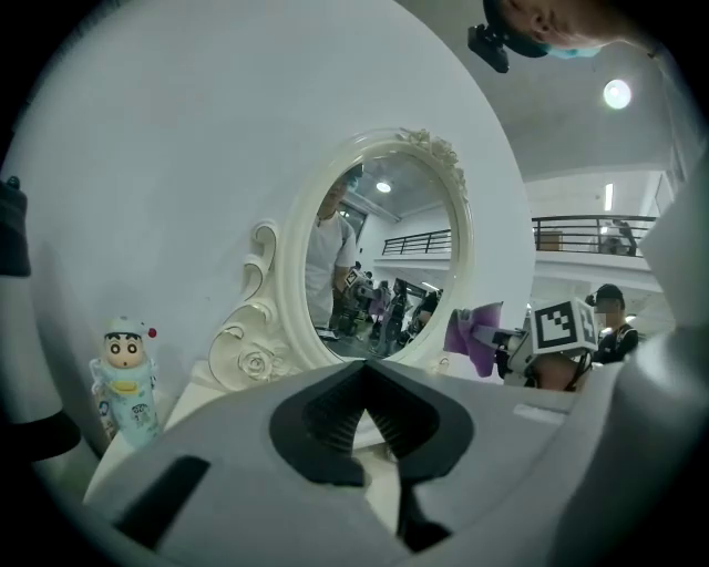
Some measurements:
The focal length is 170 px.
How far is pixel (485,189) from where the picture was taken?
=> 540 mm
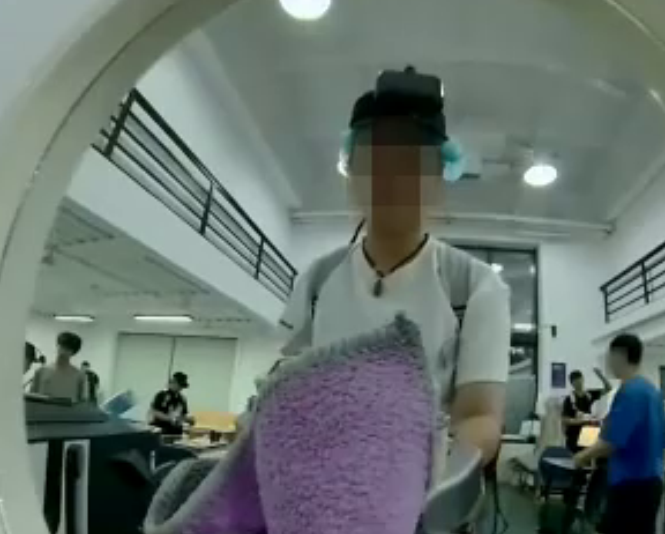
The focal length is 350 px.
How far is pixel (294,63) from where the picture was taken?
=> 4524 mm
